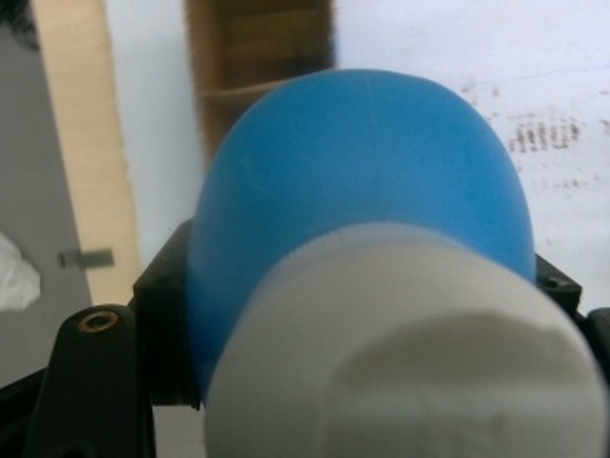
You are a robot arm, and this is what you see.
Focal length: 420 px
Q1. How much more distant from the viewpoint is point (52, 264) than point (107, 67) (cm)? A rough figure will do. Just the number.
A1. 76

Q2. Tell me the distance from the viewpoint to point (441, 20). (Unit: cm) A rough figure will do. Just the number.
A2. 43

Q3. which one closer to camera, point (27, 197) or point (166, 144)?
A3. point (166, 144)

